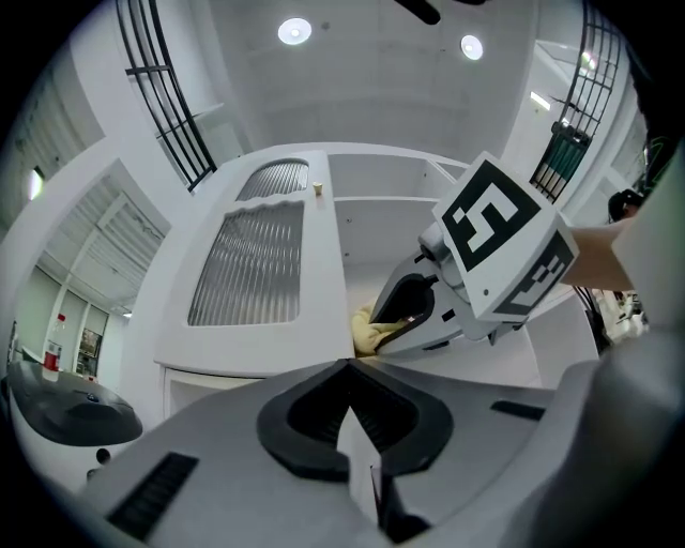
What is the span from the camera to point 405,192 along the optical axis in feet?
2.057

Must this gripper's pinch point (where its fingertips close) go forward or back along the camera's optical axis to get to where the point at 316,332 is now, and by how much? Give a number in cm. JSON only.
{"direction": "forward", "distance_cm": 6.5}

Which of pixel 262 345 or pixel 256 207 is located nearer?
pixel 262 345

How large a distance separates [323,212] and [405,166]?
482 millimetres

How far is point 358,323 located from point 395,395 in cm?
13.2

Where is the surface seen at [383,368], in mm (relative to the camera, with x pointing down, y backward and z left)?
(59, -93, -24)

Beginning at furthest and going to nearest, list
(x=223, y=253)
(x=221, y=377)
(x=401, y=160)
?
(x=401, y=160), (x=223, y=253), (x=221, y=377)

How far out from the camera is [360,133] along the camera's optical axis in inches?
99.59

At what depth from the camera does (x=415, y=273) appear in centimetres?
15.6

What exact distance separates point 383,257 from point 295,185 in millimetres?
336

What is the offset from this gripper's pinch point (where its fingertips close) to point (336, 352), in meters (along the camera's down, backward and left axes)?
(0.028, -0.054, 0.017)

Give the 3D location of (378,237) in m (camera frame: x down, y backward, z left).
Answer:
(-0.109, -0.435, -0.092)

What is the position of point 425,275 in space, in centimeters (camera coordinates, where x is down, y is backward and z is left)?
(-0.1, -14.4, -7.6)

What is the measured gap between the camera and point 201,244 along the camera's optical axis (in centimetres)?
24.8

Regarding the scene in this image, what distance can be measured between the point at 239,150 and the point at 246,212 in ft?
12.241

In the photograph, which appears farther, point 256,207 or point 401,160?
point 401,160

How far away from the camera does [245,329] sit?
173 mm

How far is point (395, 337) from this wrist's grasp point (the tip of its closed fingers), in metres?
0.059

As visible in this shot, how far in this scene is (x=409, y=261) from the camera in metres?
0.169

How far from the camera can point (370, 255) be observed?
1.644 ft

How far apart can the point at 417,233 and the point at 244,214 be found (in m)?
0.446

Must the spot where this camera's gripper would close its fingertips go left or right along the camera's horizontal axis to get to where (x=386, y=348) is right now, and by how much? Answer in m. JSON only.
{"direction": "right", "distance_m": 0.035}

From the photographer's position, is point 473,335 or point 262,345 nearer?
point 473,335

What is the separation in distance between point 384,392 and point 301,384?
41 millimetres

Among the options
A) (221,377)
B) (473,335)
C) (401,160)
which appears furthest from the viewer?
(401,160)

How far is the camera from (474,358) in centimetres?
38.5

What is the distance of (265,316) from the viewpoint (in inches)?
7.45
